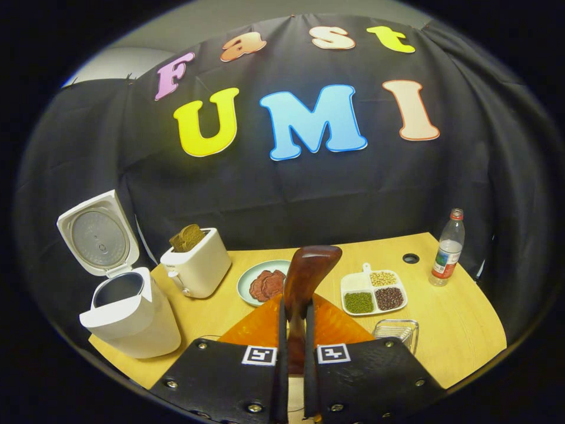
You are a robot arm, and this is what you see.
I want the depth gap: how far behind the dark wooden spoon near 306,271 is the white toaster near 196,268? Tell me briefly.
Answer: Approximately 376 mm.
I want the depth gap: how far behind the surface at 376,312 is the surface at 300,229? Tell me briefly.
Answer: Approximately 418 mm.
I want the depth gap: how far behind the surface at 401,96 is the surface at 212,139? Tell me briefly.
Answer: Approximately 216 mm.
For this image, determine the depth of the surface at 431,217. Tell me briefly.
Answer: Roughly 581 mm from the viewpoint.
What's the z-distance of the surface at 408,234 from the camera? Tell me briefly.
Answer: Around 629 mm.
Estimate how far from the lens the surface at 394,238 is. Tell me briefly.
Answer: That's 581 mm.
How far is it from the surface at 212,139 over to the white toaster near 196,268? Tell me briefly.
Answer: Somewhere around 546 mm.
